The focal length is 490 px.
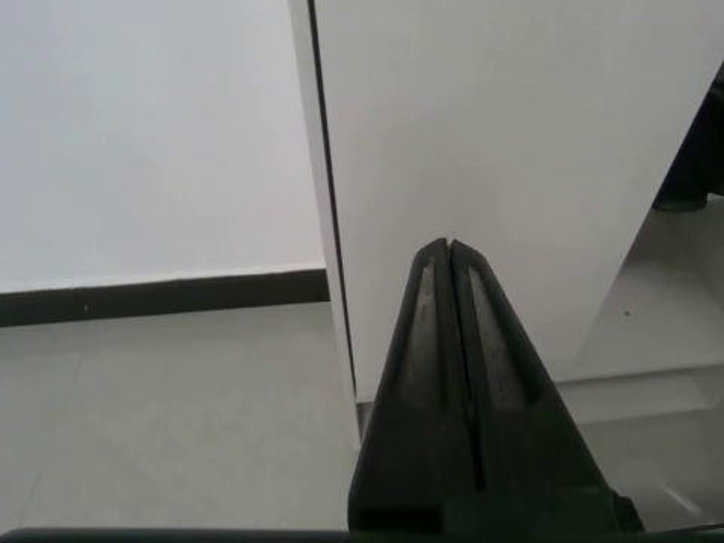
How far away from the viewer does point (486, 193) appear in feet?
0.951

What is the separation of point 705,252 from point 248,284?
561 millimetres

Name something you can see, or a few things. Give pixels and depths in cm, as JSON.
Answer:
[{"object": "closed door", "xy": [516, 151], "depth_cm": 27.1}]

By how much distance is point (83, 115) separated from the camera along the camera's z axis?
49.1 cm

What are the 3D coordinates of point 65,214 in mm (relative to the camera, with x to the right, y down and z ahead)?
(-323, -62, 563)

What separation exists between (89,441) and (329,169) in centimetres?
49.1

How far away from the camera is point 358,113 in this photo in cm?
24.5

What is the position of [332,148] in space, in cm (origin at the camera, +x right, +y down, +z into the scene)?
(-1.5, -6.4, 25.7)

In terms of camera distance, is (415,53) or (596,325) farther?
(596,325)

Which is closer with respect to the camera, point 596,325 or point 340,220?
point 340,220

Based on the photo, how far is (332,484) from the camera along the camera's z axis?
532 mm

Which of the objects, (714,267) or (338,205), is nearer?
(338,205)

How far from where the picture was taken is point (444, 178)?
279 millimetres

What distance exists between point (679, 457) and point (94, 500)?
65.5 cm

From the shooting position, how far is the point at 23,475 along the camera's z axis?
558mm

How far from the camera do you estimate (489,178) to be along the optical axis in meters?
0.283

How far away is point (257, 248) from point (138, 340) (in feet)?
0.656

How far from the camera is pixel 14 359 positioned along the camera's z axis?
0.641m
